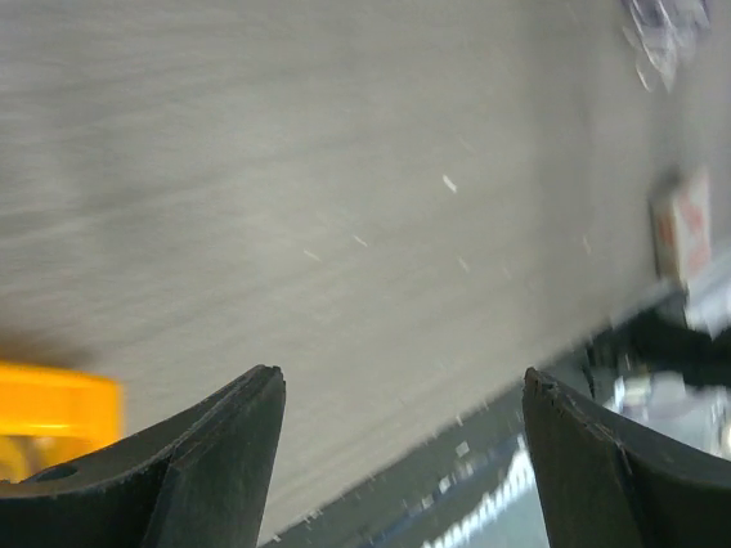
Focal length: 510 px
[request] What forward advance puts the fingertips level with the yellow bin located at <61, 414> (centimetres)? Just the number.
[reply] 1.6
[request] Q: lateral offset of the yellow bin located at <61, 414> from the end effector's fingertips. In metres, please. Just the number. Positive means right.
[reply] -0.137
